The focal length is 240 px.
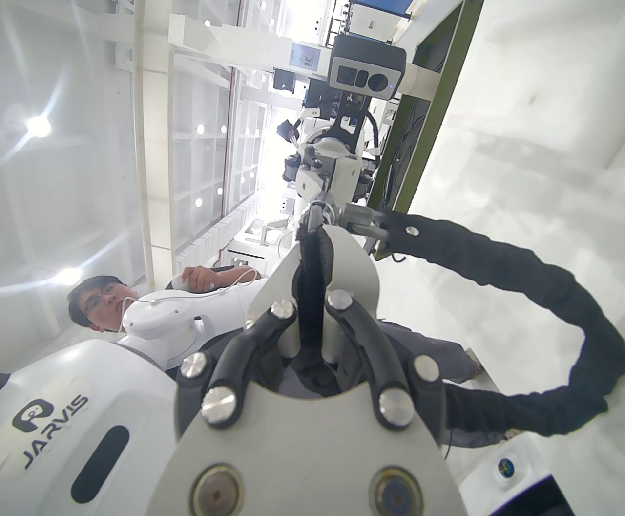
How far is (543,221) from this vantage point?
0.241 m

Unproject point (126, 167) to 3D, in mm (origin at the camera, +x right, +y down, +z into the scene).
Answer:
(-3012, -1288, 3629)

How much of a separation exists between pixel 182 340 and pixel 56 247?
158.44 inches

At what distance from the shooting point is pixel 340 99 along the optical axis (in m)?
0.248

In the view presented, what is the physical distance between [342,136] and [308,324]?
0.767 ft

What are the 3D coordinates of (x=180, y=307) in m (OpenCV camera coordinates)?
(-0.247, 0.112, 0.432)

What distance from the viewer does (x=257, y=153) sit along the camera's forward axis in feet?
20.299

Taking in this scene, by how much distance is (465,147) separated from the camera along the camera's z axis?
412 millimetres

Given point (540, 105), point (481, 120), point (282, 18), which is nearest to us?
point (540, 105)

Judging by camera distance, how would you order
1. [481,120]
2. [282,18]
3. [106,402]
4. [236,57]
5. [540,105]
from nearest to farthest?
[106,402], [540,105], [481,120], [236,57], [282,18]

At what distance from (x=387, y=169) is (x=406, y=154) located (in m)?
0.134

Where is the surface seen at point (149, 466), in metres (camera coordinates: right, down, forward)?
(-0.170, 0.228, 0.220)

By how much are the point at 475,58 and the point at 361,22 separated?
4375mm

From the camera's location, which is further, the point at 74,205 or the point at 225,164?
the point at 225,164

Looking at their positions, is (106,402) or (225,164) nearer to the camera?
(106,402)

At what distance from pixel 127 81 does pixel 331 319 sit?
4926mm

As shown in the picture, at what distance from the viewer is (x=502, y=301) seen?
0.890 feet

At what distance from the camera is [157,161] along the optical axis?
371.2 centimetres

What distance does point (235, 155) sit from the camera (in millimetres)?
5934

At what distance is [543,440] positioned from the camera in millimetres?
183

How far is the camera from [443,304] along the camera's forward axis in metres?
0.380

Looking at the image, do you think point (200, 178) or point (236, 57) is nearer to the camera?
point (236, 57)

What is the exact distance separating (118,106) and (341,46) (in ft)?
15.251
